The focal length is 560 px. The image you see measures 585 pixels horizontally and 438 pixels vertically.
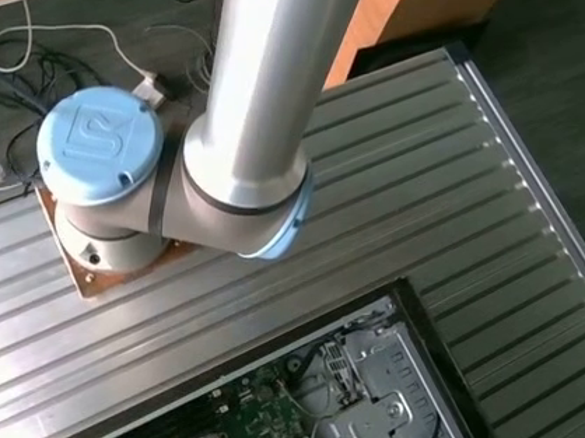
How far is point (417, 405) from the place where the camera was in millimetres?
613

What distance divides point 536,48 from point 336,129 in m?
1.678

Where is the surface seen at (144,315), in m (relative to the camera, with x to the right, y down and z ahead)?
(-0.187, 0.122, 0.684)

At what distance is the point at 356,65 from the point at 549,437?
1143 millimetres

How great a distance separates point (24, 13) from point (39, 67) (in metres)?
0.207

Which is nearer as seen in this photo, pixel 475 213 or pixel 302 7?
pixel 302 7

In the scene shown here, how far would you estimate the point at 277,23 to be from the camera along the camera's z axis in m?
0.330

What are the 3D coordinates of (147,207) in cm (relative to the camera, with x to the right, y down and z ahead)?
(-13.7, -1.0, 51.9)

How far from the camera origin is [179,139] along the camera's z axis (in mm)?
528

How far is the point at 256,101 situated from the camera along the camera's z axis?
391 mm

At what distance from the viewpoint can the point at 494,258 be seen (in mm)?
821

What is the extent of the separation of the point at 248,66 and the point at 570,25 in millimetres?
2293

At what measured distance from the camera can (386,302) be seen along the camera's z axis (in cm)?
57.6

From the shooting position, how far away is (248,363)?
52.2 centimetres

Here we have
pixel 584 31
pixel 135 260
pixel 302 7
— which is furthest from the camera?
pixel 584 31

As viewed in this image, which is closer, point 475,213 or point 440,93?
point 475,213

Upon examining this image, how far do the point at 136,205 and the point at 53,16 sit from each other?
61.33 inches

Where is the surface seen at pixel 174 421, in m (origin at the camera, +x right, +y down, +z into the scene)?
(-0.138, 0.237, 0.623)

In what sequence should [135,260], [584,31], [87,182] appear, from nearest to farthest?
[87,182] → [135,260] → [584,31]

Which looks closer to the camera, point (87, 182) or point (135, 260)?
point (87, 182)

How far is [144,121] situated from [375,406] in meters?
0.385

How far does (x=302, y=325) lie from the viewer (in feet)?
1.788

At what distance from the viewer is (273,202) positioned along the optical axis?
19.50 inches
